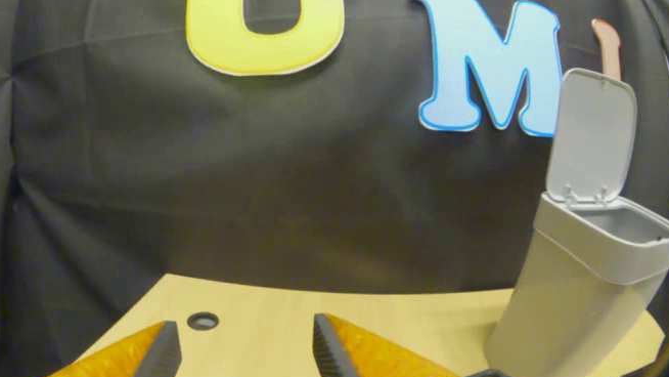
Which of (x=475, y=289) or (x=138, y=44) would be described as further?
(x=475, y=289)

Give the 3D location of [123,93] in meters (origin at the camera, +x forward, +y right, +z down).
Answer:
(0.536, -0.417, -0.224)

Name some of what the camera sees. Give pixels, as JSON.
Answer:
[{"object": "bin", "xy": [584, 284]}]

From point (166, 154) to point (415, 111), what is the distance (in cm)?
48.1

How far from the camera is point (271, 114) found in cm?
56.3

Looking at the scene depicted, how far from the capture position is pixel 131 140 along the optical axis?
0.556m

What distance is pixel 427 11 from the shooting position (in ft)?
1.784

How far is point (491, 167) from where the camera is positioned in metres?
0.592

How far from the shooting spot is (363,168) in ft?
1.935

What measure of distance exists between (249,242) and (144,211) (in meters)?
0.233

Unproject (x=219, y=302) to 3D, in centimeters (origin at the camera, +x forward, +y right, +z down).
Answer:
(57.0, -21.0, 25.5)

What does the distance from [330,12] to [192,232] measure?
0.556m

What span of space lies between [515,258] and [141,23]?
0.982 metres

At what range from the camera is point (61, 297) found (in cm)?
61.8

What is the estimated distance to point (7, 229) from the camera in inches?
20.75

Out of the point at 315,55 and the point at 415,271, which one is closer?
the point at 315,55

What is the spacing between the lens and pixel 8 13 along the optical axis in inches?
15.95
